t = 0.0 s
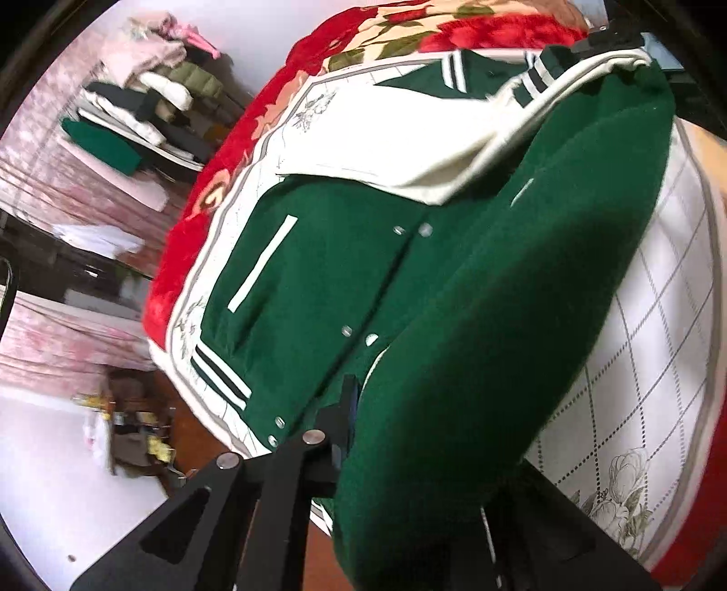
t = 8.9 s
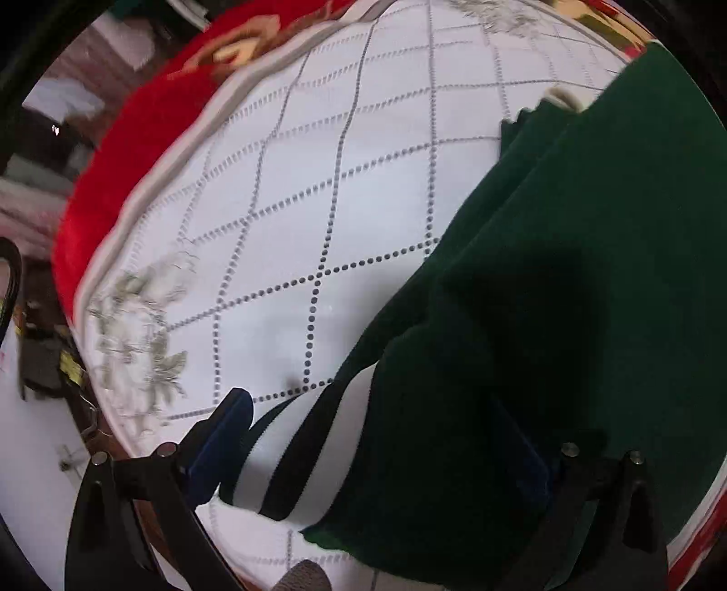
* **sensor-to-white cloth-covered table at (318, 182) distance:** 14.5 cm
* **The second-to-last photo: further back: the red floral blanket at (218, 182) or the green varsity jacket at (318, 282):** The red floral blanket
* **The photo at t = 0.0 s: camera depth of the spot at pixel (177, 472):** 104.6 cm
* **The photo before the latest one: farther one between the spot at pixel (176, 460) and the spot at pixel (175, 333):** The spot at pixel (176, 460)
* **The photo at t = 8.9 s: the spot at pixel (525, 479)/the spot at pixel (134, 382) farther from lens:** The spot at pixel (134, 382)
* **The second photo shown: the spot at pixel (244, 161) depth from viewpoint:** 15.6 cm
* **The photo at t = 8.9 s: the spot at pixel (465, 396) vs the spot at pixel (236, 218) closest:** The spot at pixel (465, 396)
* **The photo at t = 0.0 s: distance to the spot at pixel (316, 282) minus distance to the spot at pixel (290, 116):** -18.7 cm
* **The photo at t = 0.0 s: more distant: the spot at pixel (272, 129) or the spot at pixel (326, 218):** The spot at pixel (272, 129)
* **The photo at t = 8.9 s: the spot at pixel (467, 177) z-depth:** 13.3 cm
